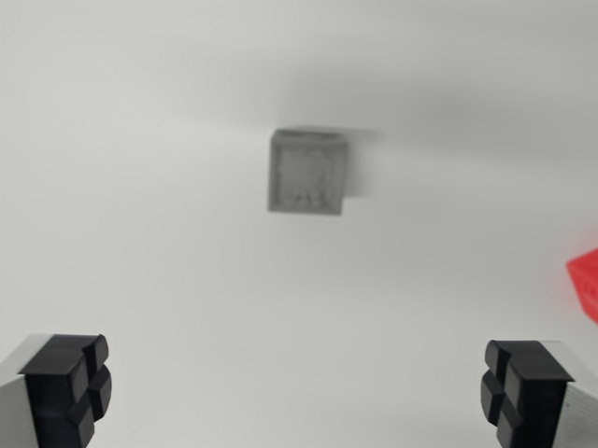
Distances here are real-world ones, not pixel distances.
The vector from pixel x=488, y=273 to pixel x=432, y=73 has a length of 17.6cm.
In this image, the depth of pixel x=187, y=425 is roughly 45.9cm.
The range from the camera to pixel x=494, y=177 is 38.5cm.
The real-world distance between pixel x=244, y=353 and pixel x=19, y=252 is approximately 21.4cm.
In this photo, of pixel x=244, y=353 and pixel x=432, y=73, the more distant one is pixel x=244, y=353.
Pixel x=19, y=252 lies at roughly 41.1cm from the camera.
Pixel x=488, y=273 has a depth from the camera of 40.9cm.
